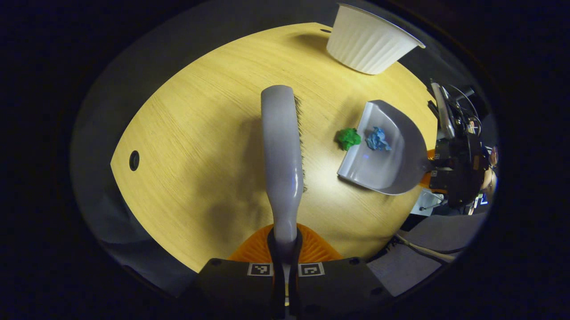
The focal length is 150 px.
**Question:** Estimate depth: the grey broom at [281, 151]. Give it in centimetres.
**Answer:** 10.8 cm

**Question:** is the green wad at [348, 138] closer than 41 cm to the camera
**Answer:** Yes

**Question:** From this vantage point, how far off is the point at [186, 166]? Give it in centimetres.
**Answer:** 21.8 cm

